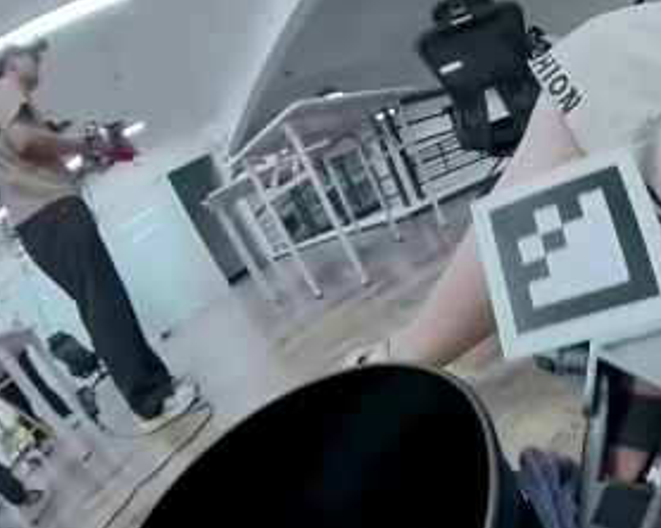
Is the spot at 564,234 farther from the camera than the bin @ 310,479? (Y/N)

N

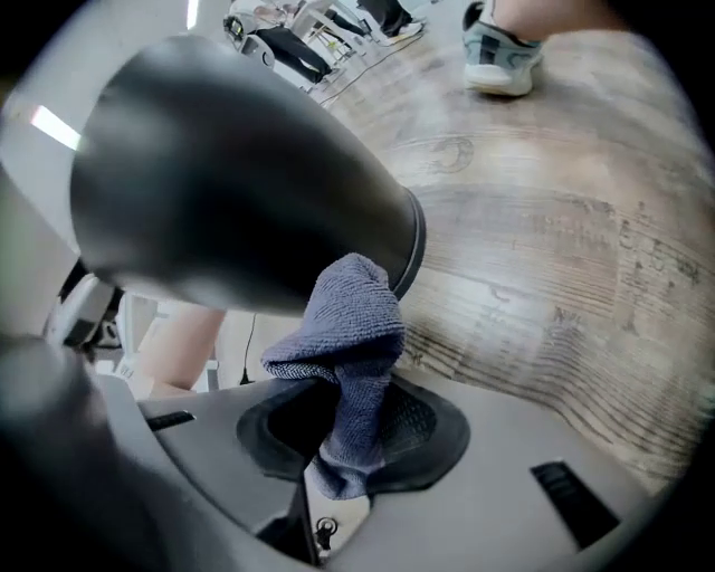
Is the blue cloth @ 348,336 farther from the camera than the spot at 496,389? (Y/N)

N

